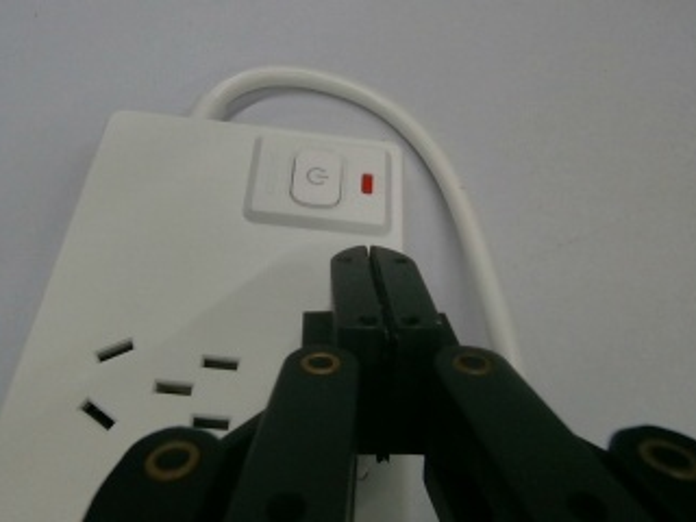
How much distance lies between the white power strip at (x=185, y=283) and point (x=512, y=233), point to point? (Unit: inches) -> The estimated distance from point (x=512, y=233) to the white power strip at (x=185, y=283) is 4.2 inches.
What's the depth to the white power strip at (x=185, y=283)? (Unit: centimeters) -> Along the camera's viewing axis, the white power strip at (x=185, y=283) is 11.1 centimeters out.
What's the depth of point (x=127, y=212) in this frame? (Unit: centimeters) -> Measured from the camera, point (x=127, y=212) is 11.7 centimeters away.
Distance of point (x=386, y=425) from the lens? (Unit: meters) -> Point (x=386, y=425) appears at a camera distance of 0.079 meters.
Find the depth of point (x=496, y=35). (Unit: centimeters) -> Point (x=496, y=35) lies at roughly 20.7 centimeters from the camera.
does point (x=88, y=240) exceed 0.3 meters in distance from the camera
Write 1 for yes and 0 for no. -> 0
